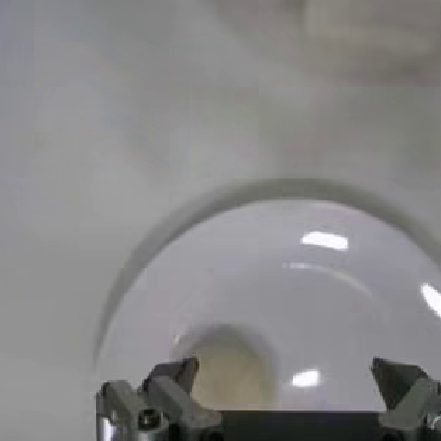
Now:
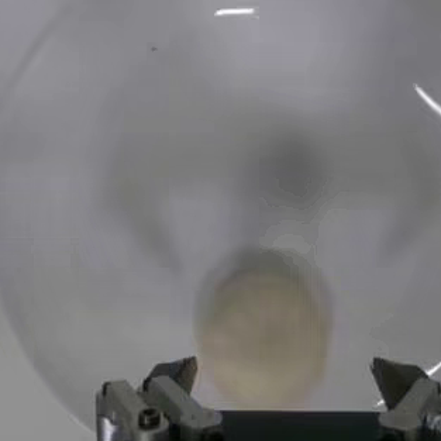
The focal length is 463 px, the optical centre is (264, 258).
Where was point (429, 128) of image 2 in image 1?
[423, 319]
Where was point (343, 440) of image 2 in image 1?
on the gripper
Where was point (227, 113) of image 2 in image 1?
[267, 310]
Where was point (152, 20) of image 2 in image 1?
[213, 249]
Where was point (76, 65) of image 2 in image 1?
[158, 285]
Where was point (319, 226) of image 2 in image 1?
[338, 392]
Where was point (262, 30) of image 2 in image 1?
[293, 250]
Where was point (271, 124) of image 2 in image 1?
[300, 317]
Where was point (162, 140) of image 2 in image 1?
[219, 333]
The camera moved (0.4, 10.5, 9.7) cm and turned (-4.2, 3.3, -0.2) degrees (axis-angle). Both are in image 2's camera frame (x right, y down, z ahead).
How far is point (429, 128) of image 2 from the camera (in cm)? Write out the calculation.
Same point in image 1: (423, 319)
Lens distortion: small
With the camera's turn undone = (423, 319) rotated by (4.2, -3.3, 0.2) degrees = (393, 284)
Parallax in y = 284 − 128 = 156 px
Pixels from centre = 284 − 258 = 26 px
Depth = (focal length × move down − pixels from centre × move ahead) / parallax = (463 × 10.5 − 26 × 9.7) / 156 = (4861.5 − 252.2) / 156 = 4609.3 / 156 = 29.5 cm
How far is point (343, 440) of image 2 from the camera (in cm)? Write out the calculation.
Same point in image 1: it moves with the camera, so can't triangulate
Estimated depth ≈ 14.9 cm
